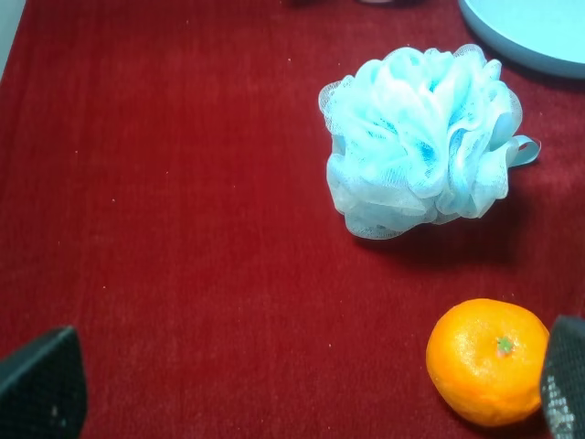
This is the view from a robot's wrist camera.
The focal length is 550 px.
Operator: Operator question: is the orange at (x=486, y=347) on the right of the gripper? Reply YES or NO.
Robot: YES.
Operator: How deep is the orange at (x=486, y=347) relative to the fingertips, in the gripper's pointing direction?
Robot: 15.9 cm.
